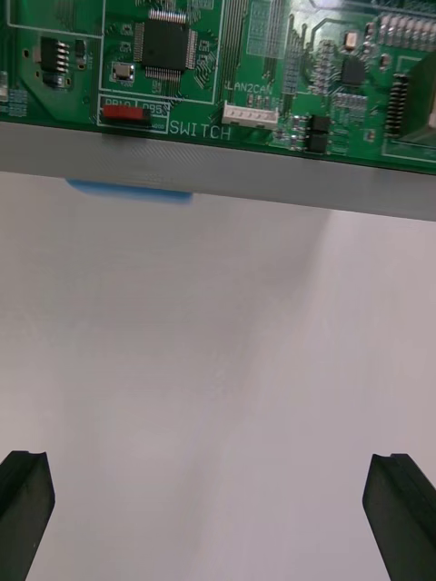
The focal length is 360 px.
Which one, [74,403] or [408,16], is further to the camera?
[74,403]

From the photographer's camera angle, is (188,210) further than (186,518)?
No

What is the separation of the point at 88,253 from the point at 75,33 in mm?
162

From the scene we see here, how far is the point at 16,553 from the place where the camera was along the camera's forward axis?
0.073 metres

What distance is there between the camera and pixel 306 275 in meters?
0.237

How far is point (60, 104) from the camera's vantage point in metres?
0.081

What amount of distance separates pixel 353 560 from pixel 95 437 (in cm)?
22.2

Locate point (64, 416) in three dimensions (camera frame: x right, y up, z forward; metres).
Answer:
(-0.103, -0.087, 0.248)

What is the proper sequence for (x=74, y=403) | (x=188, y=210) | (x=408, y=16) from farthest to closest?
(x=74, y=403) → (x=188, y=210) → (x=408, y=16)

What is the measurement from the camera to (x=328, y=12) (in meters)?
0.080

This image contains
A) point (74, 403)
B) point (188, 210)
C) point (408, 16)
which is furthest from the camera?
point (74, 403)

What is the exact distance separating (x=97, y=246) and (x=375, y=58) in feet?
0.609

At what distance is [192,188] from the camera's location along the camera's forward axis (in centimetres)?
8.6

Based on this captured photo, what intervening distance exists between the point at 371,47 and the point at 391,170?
0.092ft

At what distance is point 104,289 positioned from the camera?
233 mm

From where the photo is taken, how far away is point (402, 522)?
3.14 inches

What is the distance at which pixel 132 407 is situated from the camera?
0.249m

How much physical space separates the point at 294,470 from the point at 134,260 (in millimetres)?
191

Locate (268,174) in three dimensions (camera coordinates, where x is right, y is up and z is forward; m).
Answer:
(0.013, 0.028, 0.086)

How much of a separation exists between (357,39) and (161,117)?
4.8cm

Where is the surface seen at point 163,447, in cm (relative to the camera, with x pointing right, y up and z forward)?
(-3.5, -11.2, 25.5)

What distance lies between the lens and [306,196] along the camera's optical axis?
0.088 m

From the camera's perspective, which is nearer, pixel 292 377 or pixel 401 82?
pixel 401 82
